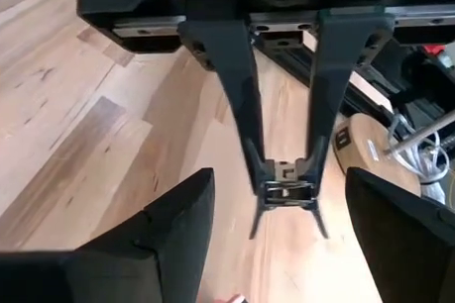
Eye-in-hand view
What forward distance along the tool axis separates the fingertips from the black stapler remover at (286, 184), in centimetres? 2.8 cm
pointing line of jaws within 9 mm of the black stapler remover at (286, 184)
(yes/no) no
